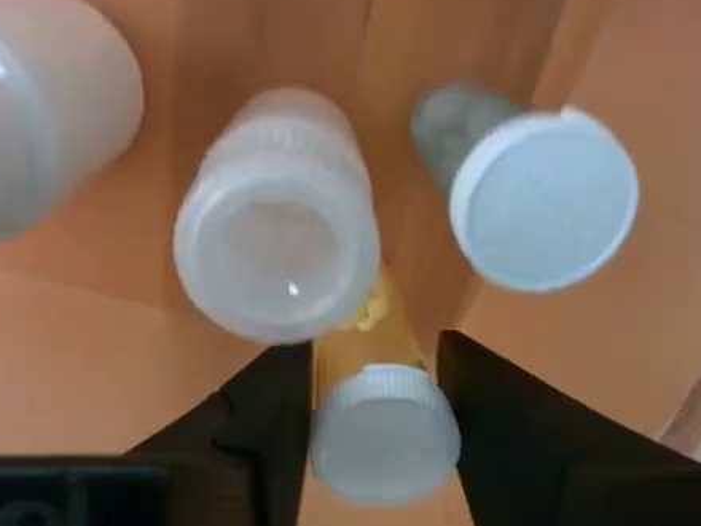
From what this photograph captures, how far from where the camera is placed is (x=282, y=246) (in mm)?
84

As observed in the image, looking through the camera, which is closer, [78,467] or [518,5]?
[78,467]

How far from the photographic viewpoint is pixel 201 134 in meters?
0.136

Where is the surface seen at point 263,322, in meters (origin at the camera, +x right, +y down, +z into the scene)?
(-0.015, 0.010, 0.090)

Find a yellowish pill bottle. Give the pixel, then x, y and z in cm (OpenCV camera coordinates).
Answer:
[376,415], at (0.4, 2.5, 8.4)

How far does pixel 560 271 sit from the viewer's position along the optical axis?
0.089 metres

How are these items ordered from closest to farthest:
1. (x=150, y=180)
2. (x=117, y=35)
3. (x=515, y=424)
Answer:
(x=515, y=424) → (x=117, y=35) → (x=150, y=180)

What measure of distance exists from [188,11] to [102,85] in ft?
0.110

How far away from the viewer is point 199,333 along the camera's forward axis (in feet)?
0.515

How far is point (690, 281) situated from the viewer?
165mm

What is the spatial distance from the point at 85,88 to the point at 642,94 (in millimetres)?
135

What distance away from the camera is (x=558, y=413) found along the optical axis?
69 millimetres

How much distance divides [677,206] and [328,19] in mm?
114

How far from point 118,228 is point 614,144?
0.127 metres

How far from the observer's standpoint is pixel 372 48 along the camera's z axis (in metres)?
0.129

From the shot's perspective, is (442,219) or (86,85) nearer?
(86,85)

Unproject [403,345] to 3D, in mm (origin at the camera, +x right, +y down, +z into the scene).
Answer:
(10, 15, 96)

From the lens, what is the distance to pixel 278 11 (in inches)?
4.90
